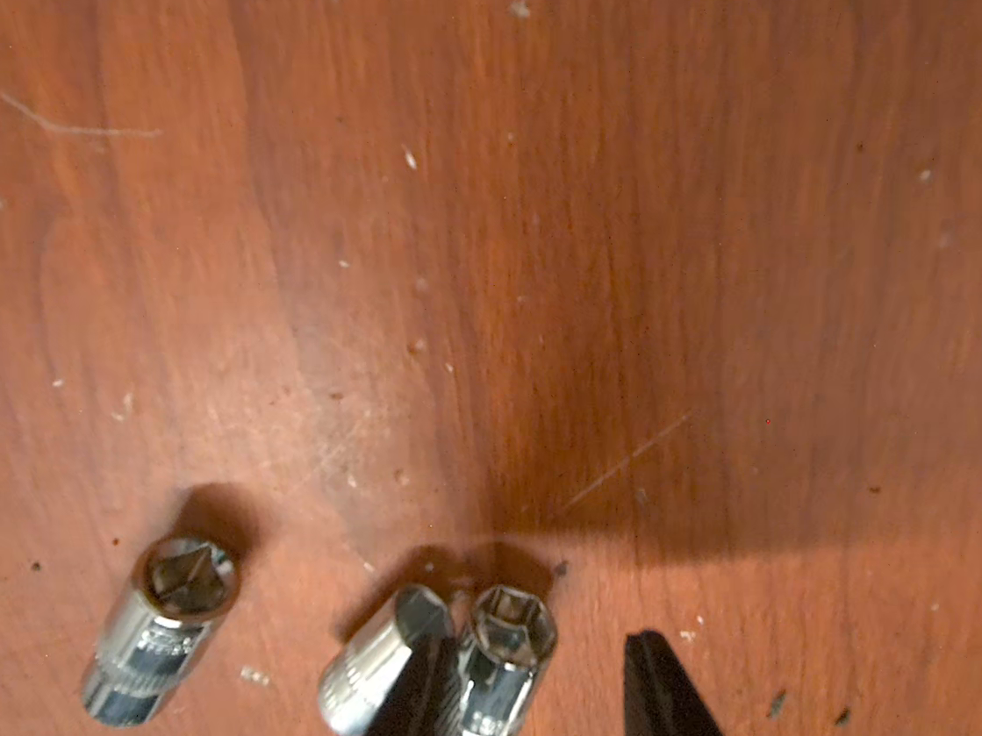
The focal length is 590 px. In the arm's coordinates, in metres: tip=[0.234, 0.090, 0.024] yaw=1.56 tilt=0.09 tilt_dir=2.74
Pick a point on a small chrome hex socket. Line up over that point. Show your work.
Small chrome hex socket: at (506, 666)
Spot straight below the gripper: (555, 633)
Gap right in the picture ≈ -0.008 m
Gap up in the picture ≈ 0.000 m
Picture right, in the arm's axes = (cos(yaw), sin(yaw)) = (cos(1.56), sin(1.56)) = (0.011, 1.000)
Picture up, in the arm's axes = (-sin(yaw), cos(yaw)) = (-1.000, 0.011)
Move = gap right · picture right + gap up · picture up = -0.008 · (0.011, 1.000) + 0.000 · (-1.000, 0.011) = (0.000, -0.008) m
Target = tip + move = (0.234, 0.090) + (0.000, -0.008) = (0.234, 0.082) m
Length of the move = √(0.000² + (-0.008)²) = 0.008 m
Lined up already (within 0.02 m)? 0.008 < 0.02, so yes
